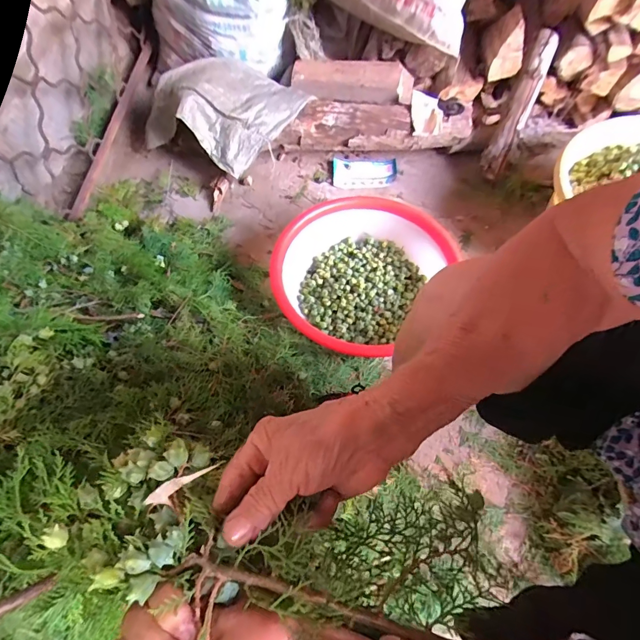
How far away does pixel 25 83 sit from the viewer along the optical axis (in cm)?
76.9

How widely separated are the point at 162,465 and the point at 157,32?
1.179 m

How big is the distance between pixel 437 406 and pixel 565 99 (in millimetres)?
1086

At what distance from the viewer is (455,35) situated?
0.846m

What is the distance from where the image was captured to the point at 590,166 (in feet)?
2.728

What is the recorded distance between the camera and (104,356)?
0.542 meters

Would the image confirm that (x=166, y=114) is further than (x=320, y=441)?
Yes

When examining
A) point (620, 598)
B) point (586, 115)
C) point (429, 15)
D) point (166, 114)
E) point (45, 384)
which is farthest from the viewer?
point (586, 115)

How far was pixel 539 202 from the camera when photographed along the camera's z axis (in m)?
0.906

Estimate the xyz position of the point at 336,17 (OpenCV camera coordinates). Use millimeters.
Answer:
(42, -775, 1000)

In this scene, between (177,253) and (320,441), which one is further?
(177,253)

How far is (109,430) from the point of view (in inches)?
16.15

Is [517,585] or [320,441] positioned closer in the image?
[320,441]

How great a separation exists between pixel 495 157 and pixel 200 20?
742mm

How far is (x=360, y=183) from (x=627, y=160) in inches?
22.00

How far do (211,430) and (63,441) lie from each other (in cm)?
15.5

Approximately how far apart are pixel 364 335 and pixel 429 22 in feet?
2.222

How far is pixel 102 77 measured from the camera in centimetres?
94.2

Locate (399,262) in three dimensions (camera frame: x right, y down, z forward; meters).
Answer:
(0.174, -0.124, 0.838)

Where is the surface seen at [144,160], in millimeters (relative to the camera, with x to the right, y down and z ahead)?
(-471, -425, 1029)

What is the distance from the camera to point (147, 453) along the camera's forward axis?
25.5 cm

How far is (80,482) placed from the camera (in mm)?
256

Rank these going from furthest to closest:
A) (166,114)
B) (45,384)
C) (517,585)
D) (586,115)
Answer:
(586,115) > (166,114) > (517,585) > (45,384)
